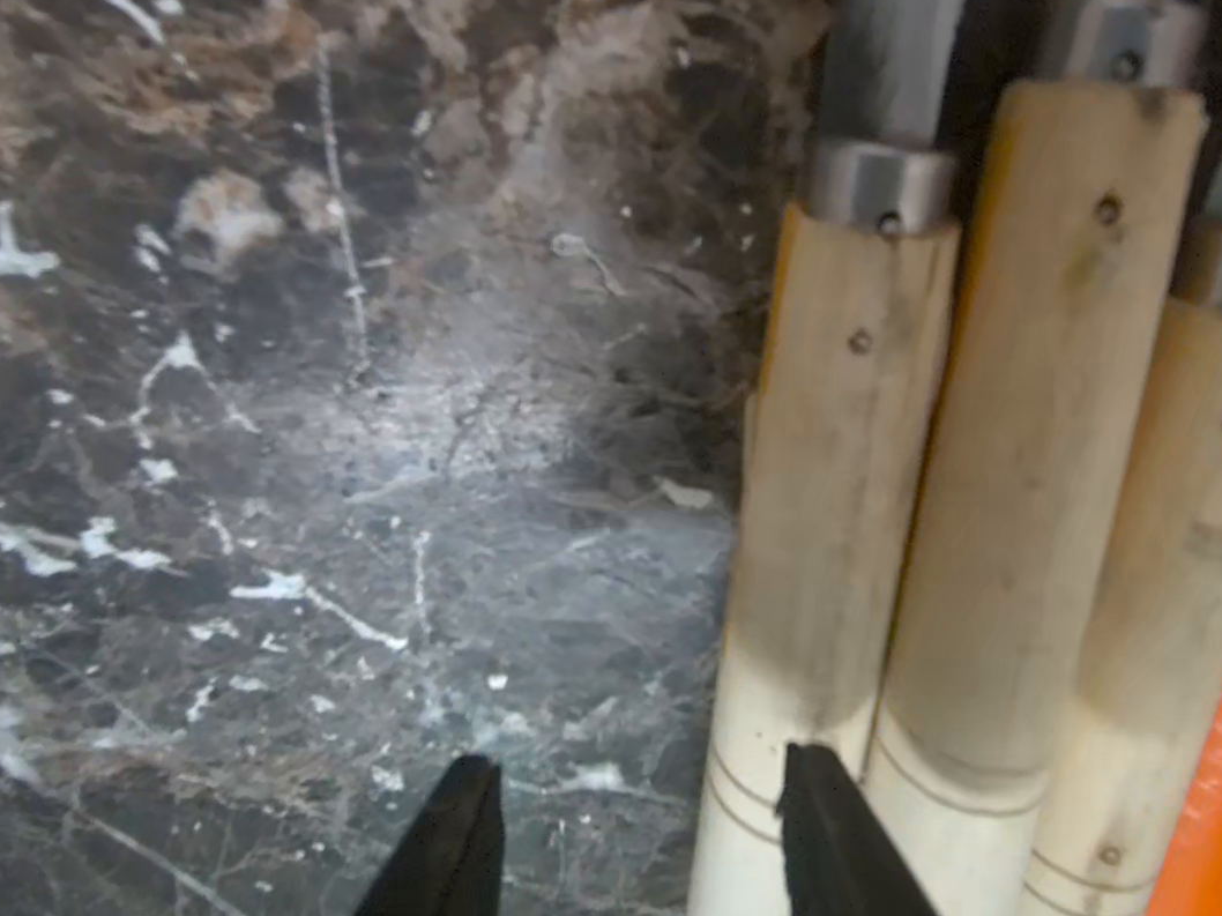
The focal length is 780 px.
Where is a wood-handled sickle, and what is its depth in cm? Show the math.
Pixel: (847, 441)
Edges: (769, 322), (943, 355)
Size in the image = √((943 − 769)² + (355 − 322)²) = 177 px
Real size ≈ 2.0 cm
Depth = focal length × real size / size in the image = 780 × 2.0 / 177 = 8.8 cm
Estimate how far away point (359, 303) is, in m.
0.114
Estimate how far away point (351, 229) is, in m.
0.110
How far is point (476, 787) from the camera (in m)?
0.085
